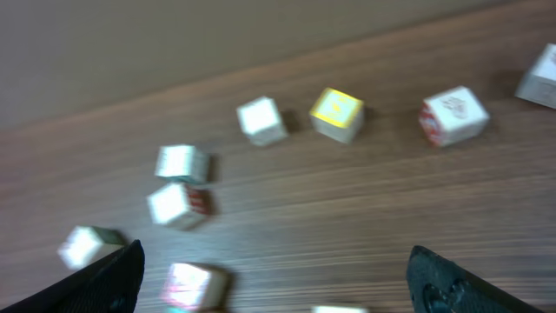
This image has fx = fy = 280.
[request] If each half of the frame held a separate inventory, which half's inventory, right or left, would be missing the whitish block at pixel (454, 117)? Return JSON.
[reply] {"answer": "left"}
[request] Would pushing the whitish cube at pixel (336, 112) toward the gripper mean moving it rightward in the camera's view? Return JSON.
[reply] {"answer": "no"}
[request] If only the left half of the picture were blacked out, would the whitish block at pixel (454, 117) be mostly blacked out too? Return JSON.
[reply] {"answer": "no"}
